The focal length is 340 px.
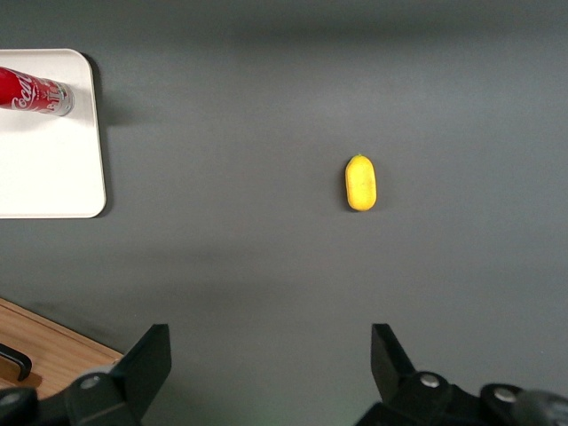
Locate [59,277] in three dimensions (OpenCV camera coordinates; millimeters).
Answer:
(-407, 114, 602)

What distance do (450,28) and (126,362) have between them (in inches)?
24.21

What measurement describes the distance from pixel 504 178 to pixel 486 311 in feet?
0.79

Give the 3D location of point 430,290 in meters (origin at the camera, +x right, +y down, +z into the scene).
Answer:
(0.253, 0.137, 0.604)

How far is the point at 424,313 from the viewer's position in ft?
2.01

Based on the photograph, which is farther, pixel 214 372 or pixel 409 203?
pixel 214 372

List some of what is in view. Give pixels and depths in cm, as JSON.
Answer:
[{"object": "bottle", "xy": [34, 92], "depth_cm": 46.7}]

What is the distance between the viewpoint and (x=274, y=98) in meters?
0.55

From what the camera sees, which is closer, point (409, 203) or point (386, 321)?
point (409, 203)

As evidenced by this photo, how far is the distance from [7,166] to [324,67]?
54.8cm

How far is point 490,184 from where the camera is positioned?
56.9 cm

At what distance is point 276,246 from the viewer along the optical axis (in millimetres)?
590

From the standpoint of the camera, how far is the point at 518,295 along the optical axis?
0.61m

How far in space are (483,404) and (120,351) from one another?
680 mm

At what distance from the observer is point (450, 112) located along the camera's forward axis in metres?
0.55

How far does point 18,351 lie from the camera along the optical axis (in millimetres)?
537

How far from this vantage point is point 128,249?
593mm
